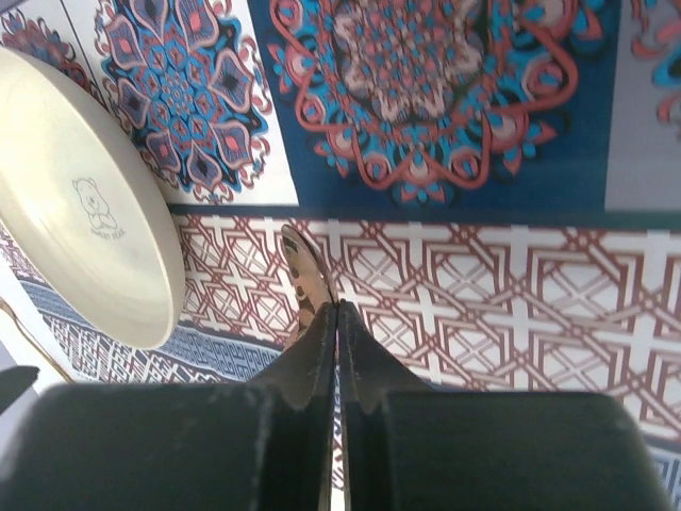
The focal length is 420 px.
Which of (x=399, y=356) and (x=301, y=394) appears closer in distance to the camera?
(x=301, y=394)

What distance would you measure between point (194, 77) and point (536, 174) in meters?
0.148

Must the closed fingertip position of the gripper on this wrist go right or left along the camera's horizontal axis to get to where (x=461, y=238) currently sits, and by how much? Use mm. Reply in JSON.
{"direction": "right", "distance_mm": 46}

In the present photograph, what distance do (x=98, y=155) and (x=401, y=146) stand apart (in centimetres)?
19.2

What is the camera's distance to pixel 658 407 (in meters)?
0.145

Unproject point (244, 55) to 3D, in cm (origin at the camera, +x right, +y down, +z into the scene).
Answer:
(-3.9, -8.2, 16.4)

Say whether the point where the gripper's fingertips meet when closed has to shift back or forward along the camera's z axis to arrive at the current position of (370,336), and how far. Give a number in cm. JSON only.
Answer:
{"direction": "back", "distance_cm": 4.2}

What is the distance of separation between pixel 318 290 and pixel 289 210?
2.43 inches

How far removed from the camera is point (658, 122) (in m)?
0.108

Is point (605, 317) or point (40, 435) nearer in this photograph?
point (40, 435)

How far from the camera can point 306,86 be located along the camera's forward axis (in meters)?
0.157

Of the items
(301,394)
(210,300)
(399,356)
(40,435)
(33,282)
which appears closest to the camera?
(40,435)

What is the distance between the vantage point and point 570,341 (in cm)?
15.0

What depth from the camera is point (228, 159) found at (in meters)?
0.197

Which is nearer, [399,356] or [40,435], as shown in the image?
[40,435]

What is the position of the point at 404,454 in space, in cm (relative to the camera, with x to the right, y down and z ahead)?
(0.5, 1.5, 3.1)

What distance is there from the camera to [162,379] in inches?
14.64

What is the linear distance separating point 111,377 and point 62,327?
0.078 m

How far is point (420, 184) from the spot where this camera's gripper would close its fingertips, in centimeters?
5.5

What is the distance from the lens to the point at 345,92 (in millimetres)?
150

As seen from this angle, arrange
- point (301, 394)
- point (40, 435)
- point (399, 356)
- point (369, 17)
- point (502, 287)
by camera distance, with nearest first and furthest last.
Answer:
point (40, 435), point (301, 394), point (369, 17), point (502, 287), point (399, 356)

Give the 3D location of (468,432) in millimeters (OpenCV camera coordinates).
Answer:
(10, 13, 32)

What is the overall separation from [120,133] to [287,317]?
0.419ft

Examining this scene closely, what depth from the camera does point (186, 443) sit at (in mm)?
31

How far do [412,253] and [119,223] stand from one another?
202 millimetres

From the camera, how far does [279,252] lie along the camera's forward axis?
20.7cm

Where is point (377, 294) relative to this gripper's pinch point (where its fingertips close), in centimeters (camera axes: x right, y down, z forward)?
(1.8, -0.2, 3.9)
